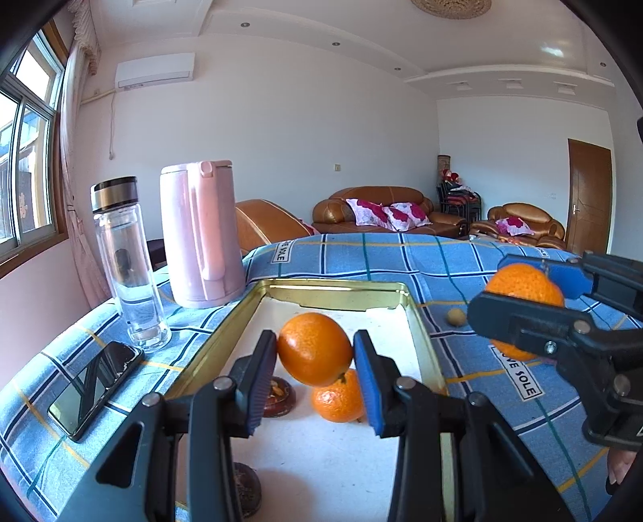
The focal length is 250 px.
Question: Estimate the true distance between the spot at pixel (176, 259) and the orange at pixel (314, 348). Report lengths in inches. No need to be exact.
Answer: 13 in

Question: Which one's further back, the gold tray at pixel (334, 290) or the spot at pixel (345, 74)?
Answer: the spot at pixel (345, 74)

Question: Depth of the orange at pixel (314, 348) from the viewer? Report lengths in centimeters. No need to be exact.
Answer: 11 cm

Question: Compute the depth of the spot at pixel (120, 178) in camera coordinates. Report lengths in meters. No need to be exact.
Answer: 0.19 m

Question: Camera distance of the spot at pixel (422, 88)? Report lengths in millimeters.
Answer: 3103 mm

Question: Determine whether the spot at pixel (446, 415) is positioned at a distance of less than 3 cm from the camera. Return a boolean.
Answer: false

